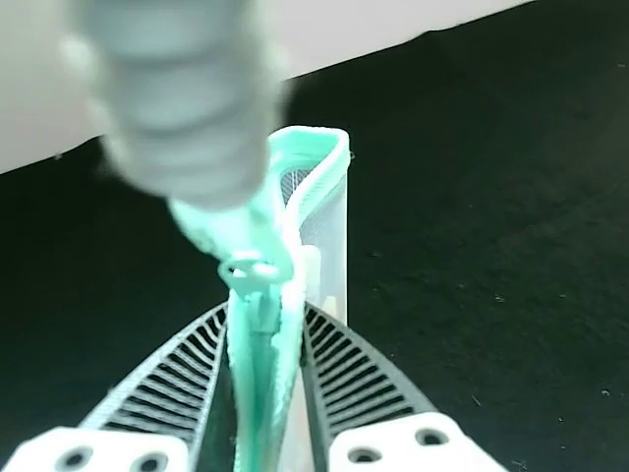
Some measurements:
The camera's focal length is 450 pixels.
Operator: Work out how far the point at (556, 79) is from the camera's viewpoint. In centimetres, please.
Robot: 43.2 cm
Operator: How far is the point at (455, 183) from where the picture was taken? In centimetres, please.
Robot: 42.4 cm
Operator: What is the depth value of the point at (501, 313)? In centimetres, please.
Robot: 32.4 cm
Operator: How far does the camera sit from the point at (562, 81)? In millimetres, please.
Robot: 427 mm
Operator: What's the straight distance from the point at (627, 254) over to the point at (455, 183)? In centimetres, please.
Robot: 15.6 cm
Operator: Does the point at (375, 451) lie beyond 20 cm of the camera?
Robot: no
